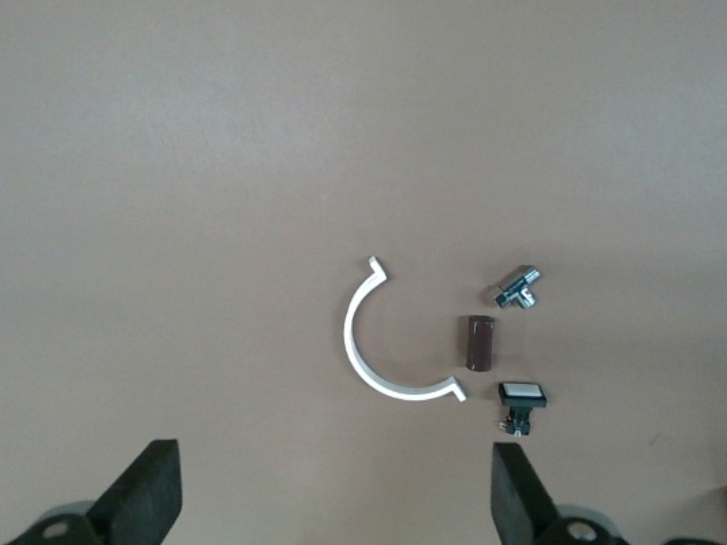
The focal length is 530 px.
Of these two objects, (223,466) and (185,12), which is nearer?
(185,12)

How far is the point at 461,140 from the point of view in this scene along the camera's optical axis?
59.2 cm

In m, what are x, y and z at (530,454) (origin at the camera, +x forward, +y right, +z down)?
(0.652, 0.208, 0.225)

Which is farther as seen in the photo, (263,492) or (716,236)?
(263,492)

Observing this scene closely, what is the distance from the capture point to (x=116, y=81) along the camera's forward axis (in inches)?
23.73

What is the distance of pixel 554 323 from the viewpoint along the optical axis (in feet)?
2.041

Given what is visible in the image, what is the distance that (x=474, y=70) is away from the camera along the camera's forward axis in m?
0.578

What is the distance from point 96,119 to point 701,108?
0.681m

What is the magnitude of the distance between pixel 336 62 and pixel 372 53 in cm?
4.0

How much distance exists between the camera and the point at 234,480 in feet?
2.239

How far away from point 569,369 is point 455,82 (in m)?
0.360

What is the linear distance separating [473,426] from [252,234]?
0.356 meters

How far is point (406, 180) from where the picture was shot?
0.604 m

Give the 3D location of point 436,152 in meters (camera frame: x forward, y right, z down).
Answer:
(0.596, 0.082, -0.136)

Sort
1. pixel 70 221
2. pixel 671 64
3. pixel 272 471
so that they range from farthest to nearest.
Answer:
pixel 272 471, pixel 70 221, pixel 671 64

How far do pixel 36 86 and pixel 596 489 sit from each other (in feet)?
2.719

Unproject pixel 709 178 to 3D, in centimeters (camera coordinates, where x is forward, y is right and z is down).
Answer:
(58.3, 38.7, -10.6)

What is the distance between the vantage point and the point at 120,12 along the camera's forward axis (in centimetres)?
58.9

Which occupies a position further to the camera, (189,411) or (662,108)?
(189,411)

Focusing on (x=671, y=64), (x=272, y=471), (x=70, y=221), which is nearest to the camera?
(x=671, y=64)

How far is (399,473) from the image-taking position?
667 millimetres

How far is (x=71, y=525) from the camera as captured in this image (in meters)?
0.107

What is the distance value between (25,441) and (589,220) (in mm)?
759
